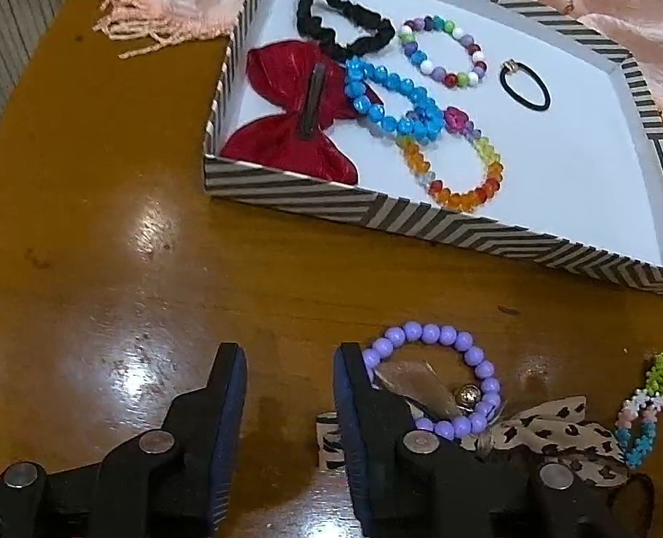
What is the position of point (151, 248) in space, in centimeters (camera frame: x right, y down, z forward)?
(-8.4, -0.9, 20.0)

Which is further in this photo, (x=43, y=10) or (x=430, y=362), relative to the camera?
(x=43, y=10)

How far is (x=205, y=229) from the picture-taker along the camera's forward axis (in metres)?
0.209

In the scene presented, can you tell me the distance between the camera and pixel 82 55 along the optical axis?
0.760 feet

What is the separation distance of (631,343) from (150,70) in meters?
0.349

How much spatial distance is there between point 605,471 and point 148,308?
0.714 feet

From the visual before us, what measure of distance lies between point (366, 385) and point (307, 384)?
0.316 feet

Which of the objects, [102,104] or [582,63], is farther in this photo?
[582,63]

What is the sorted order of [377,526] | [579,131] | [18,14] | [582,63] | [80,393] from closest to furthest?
[377,526]
[80,393]
[579,131]
[582,63]
[18,14]

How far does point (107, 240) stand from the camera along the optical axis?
0.196 meters

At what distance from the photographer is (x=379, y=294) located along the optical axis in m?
0.216

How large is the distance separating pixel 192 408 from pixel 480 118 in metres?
0.257

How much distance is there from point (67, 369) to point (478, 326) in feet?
0.650

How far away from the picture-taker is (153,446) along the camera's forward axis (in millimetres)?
75

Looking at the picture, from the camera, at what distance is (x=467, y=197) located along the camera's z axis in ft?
0.783

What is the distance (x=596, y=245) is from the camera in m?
0.261

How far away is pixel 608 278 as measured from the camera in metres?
0.244

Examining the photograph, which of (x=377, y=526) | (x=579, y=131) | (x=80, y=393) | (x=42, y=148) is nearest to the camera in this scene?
(x=377, y=526)

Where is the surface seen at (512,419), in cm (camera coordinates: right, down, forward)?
(8.4, 7.0, 18.8)

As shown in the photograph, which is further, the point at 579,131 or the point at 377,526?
the point at 579,131

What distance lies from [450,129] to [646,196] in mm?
187

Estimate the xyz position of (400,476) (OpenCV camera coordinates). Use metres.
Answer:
(0.013, 0.039, 0.077)

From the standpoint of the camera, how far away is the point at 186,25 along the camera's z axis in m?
0.249
